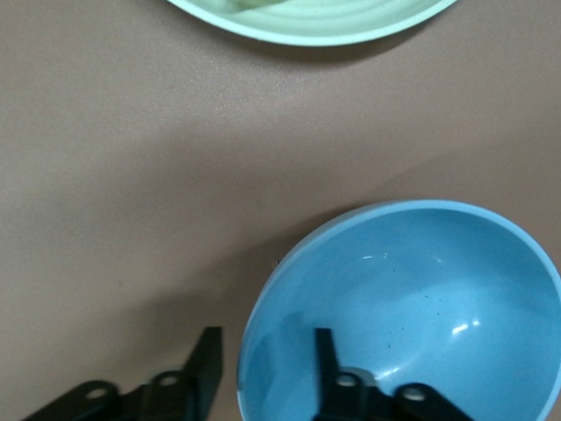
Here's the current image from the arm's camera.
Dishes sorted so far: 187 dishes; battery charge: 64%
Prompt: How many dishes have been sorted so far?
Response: So far, 187 dishes have been sorted.

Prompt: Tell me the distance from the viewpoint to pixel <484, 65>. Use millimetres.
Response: 176 millimetres

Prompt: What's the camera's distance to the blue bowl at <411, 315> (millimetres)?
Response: 188 millimetres

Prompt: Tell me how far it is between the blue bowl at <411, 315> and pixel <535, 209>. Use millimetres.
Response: 87 millimetres

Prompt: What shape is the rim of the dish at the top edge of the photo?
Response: Round and curved

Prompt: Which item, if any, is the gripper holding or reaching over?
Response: It reaches over the blue bowl

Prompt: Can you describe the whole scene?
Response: A shiny blue bowl sits at the lower right on a plain greyish-brown surface, with part of a pale green dish at the top edge. Two black gripper fingers with visible screws reach in from the bottom, one of them in front of the bowl. Soft shadows fall across the surface.

